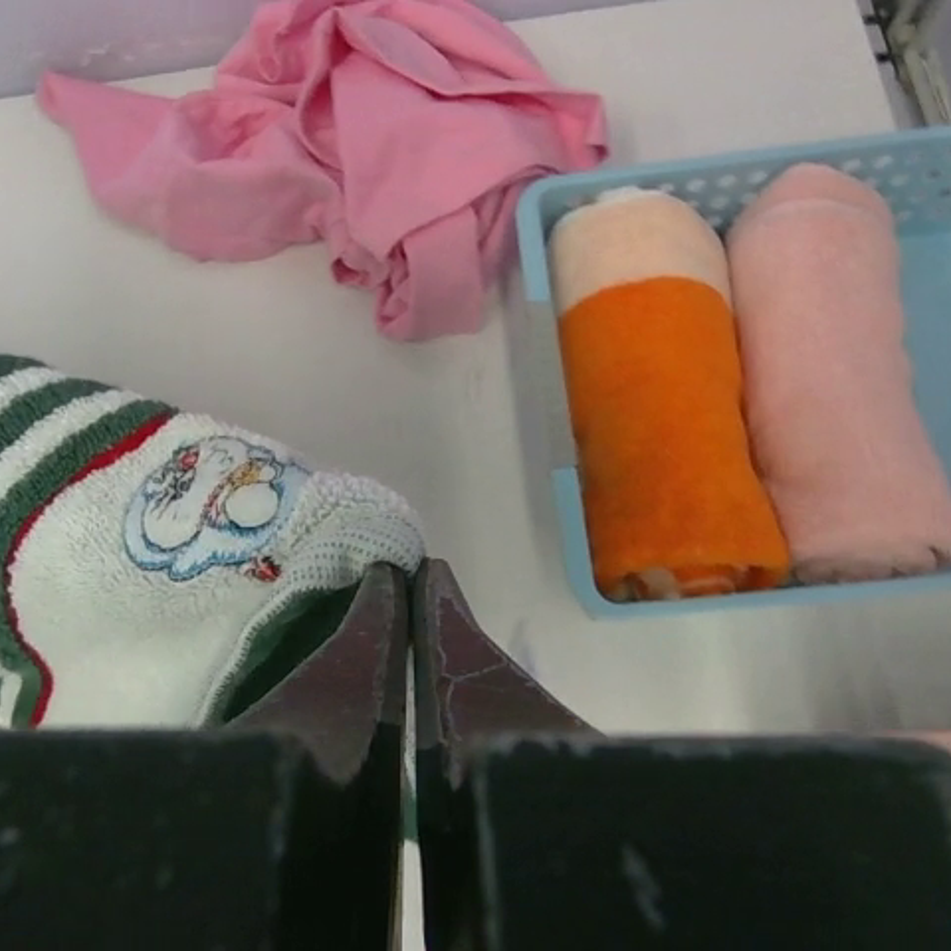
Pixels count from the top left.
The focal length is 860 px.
**teleop here, will the orange roll at (x=684, y=526) fit between the pads at 3 centimetres open? Yes or no?**
no

**Give me the longest visible dimension of the orange roll at (x=684, y=526).**
18.8 centimetres

**How wide does the hand have to open to take the pink towel at (x=846, y=456)?**
6.7 centimetres

